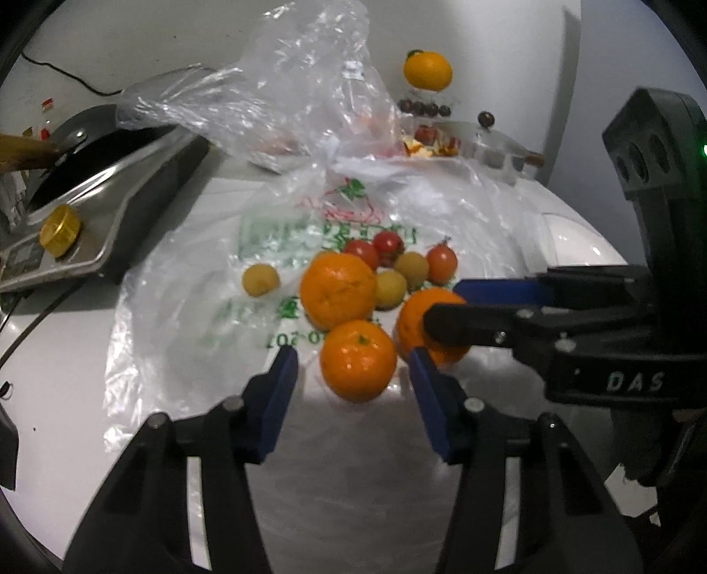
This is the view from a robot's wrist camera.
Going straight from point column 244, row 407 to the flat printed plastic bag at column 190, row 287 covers 13.8 cm.
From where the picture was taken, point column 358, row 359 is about 11.9 cm away.
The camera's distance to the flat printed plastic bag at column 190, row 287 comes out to 17.4 cm.
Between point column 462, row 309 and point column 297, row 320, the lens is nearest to point column 462, row 309.
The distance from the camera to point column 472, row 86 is 50.7 cm.
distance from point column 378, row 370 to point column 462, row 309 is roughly 4.6 cm
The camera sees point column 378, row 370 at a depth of 11.9 cm.
